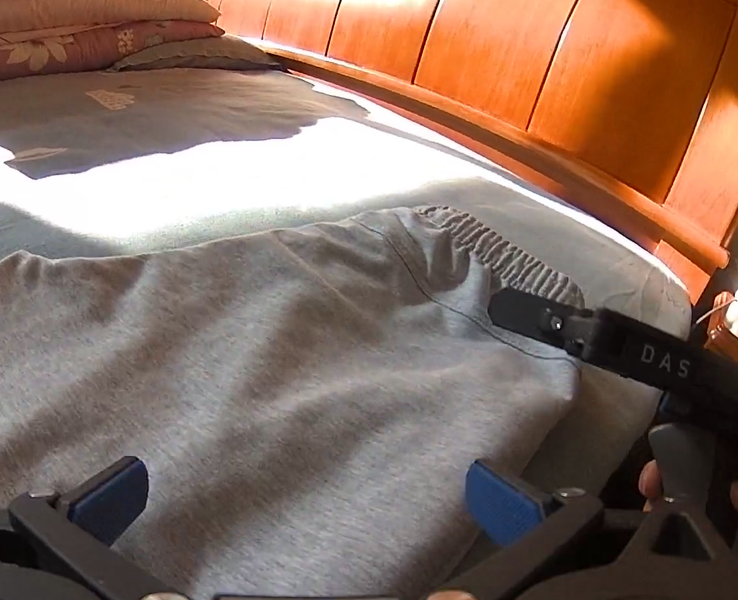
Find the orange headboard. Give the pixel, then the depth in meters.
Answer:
[543, 54], 0.723 meters

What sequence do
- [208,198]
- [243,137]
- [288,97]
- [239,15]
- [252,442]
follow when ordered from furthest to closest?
[239,15] > [288,97] > [243,137] > [208,198] > [252,442]

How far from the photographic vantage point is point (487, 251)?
0.35 m

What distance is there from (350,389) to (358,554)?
8.9 cm

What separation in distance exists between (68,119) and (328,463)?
570 mm

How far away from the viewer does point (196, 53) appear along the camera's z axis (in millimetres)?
970

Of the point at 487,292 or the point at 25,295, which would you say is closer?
the point at 25,295

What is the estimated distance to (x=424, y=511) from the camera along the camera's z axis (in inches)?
7.23

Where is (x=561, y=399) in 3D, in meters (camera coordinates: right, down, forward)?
(0.113, 0.055, 0.266)

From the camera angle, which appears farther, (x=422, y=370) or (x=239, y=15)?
(x=239, y=15)

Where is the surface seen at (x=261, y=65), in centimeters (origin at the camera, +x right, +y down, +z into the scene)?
(-25.2, -59.4, 110.9)

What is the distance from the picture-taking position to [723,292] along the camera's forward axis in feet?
1.96

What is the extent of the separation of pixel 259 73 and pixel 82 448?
108.8 centimetres

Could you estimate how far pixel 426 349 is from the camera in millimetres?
291

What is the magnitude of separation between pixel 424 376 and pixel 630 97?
2.135ft

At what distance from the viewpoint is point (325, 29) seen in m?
1.02

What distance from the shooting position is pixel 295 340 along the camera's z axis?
0.844 ft

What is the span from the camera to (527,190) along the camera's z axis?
2.349 ft
